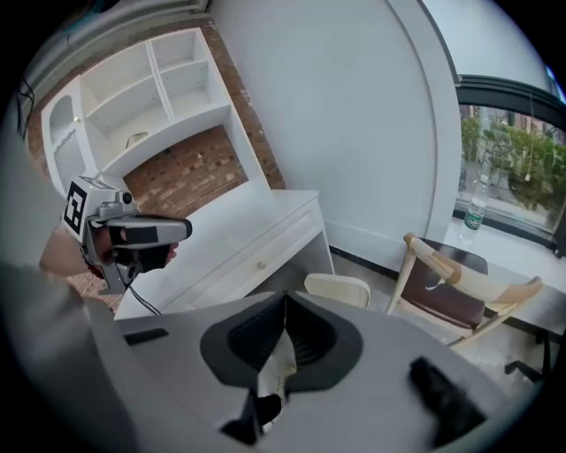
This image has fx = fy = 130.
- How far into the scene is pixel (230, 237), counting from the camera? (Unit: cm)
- About 43.4 cm.
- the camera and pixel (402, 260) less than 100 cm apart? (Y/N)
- Y.
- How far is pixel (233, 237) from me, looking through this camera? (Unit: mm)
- About 427 mm.
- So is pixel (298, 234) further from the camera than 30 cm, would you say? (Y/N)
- Y.
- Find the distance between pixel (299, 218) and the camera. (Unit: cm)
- About 45.5 cm.
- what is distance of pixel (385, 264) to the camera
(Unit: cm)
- About 74.6 cm.
